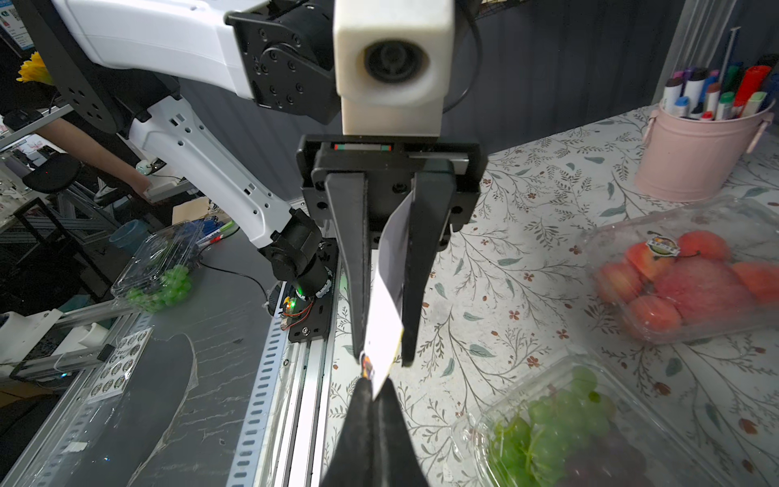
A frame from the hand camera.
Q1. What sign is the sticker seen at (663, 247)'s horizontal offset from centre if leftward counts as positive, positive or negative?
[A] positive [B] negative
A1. B

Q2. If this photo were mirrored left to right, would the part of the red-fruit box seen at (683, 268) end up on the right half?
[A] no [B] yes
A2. A

